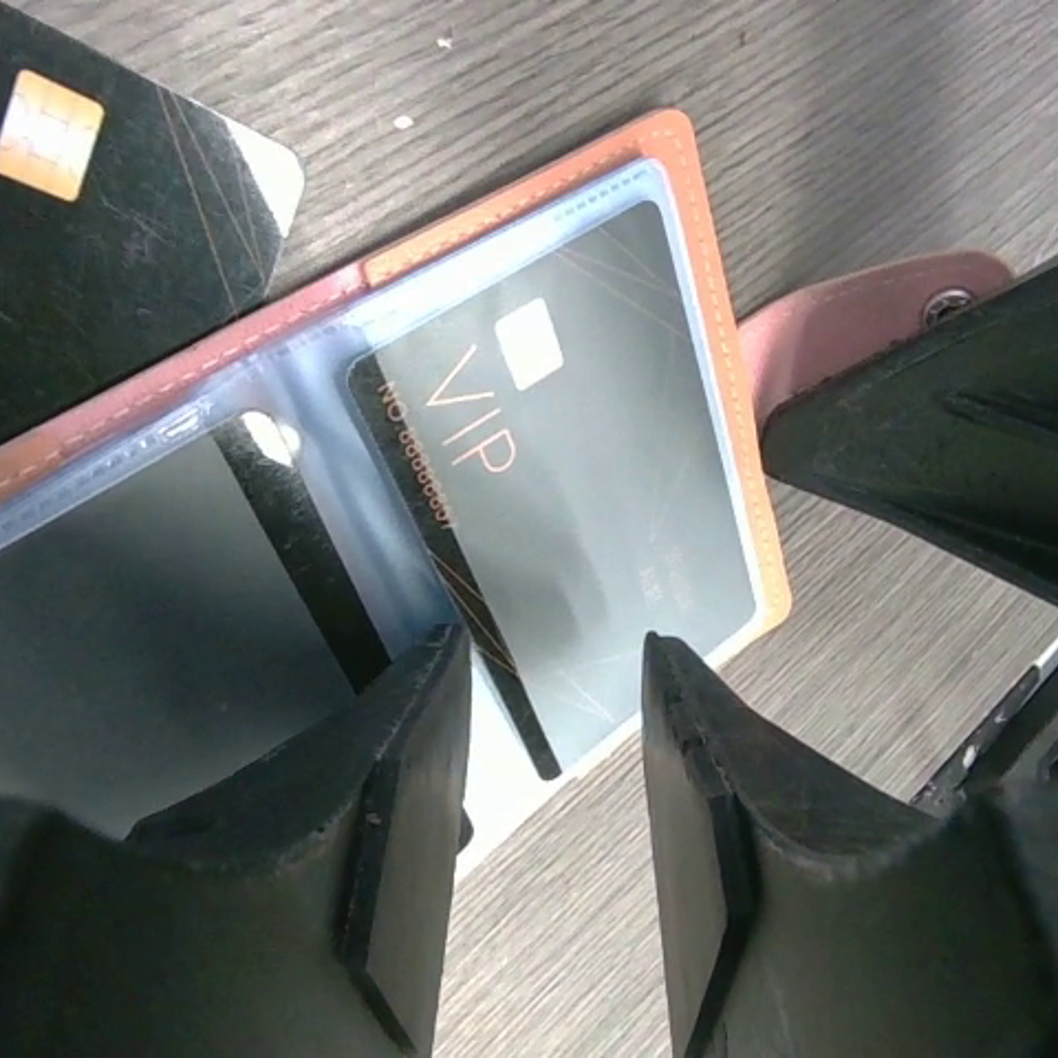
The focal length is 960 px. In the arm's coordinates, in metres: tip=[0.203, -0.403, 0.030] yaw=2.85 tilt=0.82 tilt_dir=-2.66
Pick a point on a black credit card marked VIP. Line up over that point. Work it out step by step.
Black credit card marked VIP: pixel (378, 395)
Where the gripper would land: (521, 632)
Offset right in the image ≈ -0.023 m
Offset up in the image ≈ 0.041 m
Image right, in the arm's axes = (cos(yaw), sin(yaw)) = (cos(2.85), sin(2.85)) = (-0.958, 0.287)
Image up, in the arm's axes = (-sin(yaw), cos(yaw)) = (-0.287, -0.958)
Move = offset right × image right + offset up × image up = -0.023 × (-0.958, 0.287) + 0.041 × (-0.287, -0.958) = (0.010, -0.046) m
New position = tip + move = (0.203, -0.403) + (0.010, -0.046) = (0.213, -0.449) m
Length of the move = √(0.010² + (-0.046)²) = 0.047 m
Already lined up (within 0.02 m)? 0.047 ≥ 0.02, so no
